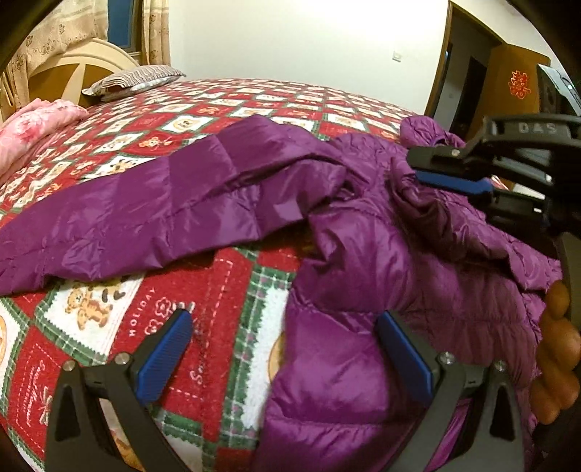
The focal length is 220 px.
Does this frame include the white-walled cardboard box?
Nope
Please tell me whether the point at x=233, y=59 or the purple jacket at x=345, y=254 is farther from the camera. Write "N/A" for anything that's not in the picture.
The point at x=233, y=59
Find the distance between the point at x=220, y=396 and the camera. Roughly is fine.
About 7cm
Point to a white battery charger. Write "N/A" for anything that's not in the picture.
N/A
